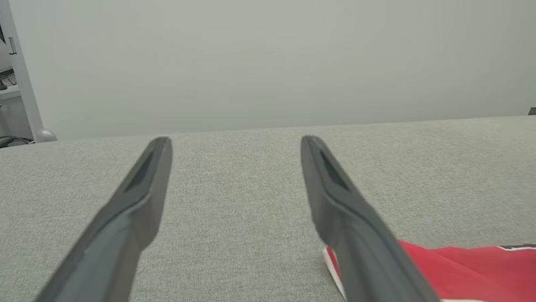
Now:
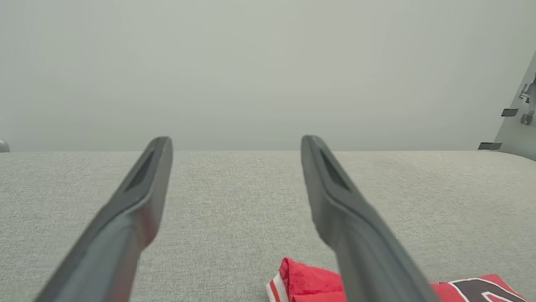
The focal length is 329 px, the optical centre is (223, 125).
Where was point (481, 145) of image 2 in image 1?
[531, 111]
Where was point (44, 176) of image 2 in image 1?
[95, 160]
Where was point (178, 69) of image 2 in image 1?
[211, 51]
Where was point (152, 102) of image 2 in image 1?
[187, 87]
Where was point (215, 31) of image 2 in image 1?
[246, 10]
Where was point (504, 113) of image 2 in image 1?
out of view
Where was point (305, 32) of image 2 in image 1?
[338, 4]
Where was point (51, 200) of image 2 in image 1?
[105, 181]
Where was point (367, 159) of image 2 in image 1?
[412, 129]
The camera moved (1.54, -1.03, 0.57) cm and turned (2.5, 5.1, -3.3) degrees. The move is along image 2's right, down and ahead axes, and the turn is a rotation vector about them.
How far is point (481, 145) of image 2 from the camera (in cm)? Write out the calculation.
Same point in image 1: (531, 111)
Lens distortion: too large to triangulate
Depth by eye: about 82.5 cm
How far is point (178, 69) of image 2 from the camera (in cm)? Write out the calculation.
Same point in image 1: (211, 51)
Lens distortion: small
Corrected for the turn = (211, 51) rotated by (-2.5, -5.1, 3.3) degrees = (186, 64)
Disparity in x = 186 - 178 = 8 px, too small to triangulate
Depth by eye: about 68.3 cm
